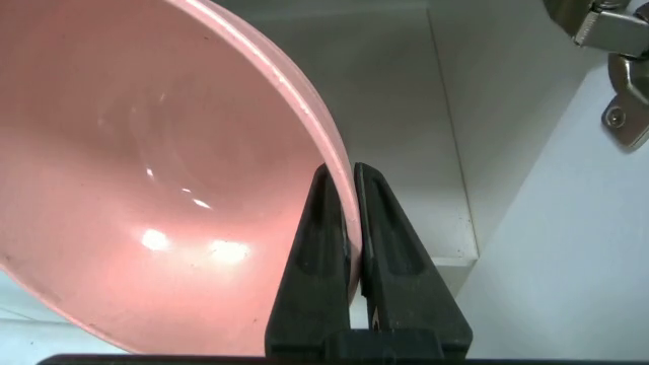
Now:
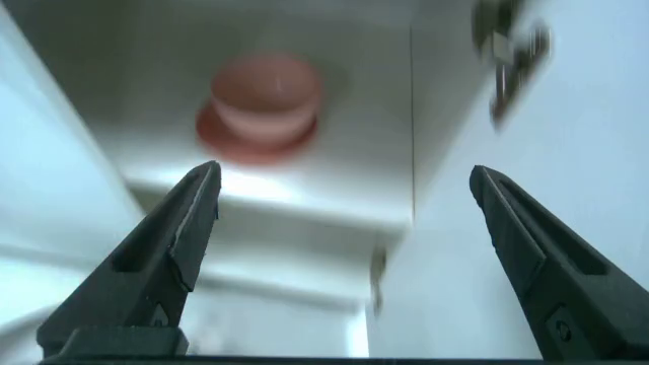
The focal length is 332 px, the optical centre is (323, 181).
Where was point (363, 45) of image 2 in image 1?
[377, 56]
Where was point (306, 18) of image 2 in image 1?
[309, 40]
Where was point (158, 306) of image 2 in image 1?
on the gripper
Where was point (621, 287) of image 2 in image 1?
on the gripper
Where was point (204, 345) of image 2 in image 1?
out of view
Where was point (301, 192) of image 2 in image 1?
hidden
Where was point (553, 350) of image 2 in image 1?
on the gripper
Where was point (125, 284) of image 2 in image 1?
on the gripper
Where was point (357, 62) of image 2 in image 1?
[374, 78]
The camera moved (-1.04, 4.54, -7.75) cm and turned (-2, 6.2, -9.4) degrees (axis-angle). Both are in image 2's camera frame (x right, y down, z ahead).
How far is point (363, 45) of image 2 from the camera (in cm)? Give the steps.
Same point in image 1: (377, 56)
Lens distortion: small
Corrected for the turn = (377, 56) rotated by (2, -6.2, 9.4) degrees = (362, 52)
Disparity in y = 52 - 45 = 7 px, too small to triangulate
Depth ≈ 60.7 cm
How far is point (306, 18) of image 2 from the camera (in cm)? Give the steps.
Same point in image 1: (309, 40)
Lens distortion: small
Corrected for the turn = (309, 40) rotated by (2, -6.2, 9.4) degrees = (297, 22)
Disparity in x = 297 - 306 = -9 px, too small to triangulate
Depth ≈ 64.9 cm
